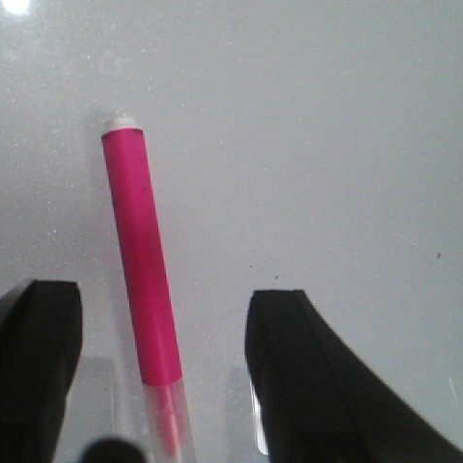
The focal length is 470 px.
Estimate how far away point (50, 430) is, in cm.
8.5
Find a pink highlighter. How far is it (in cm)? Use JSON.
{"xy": [123, 139], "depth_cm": 17.0}
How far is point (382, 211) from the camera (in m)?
0.201
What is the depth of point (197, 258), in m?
0.187
